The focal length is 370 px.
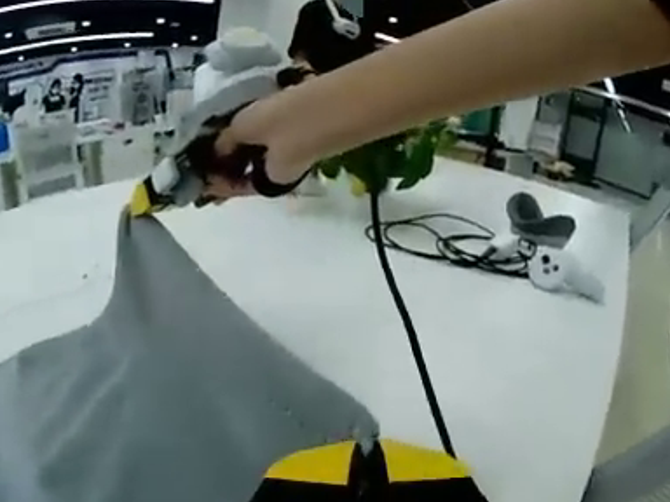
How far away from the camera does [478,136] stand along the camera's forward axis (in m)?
1.757

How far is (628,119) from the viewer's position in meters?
4.432

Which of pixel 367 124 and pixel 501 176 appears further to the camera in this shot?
pixel 501 176

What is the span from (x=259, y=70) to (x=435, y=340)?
31.6cm

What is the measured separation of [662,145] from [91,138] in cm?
738.3

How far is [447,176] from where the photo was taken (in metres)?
1.312

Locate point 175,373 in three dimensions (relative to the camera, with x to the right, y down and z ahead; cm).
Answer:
(-13.5, 9.8, 27.5)

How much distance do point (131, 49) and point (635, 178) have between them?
8466 millimetres

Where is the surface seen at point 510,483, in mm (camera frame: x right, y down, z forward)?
(126, 173, 212)

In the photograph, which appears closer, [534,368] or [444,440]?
[444,440]

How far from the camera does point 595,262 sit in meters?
0.654

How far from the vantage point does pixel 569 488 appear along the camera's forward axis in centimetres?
19.8

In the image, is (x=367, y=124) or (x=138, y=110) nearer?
(x=367, y=124)

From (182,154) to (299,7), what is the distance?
357.2 centimetres

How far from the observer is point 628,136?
4504 mm

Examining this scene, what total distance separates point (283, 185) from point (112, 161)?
261.5 cm

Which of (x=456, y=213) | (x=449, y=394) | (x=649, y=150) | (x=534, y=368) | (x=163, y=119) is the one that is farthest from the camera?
(x=649, y=150)

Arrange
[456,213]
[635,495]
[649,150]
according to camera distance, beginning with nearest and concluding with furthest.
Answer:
[635,495] → [456,213] → [649,150]

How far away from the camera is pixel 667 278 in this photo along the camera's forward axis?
2.634 m

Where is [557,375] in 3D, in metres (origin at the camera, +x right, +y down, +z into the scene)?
(0.235, 0.132, 0.326)

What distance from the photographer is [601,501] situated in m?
0.178

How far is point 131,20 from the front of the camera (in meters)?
4.347

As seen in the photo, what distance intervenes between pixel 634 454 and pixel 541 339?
21.5cm
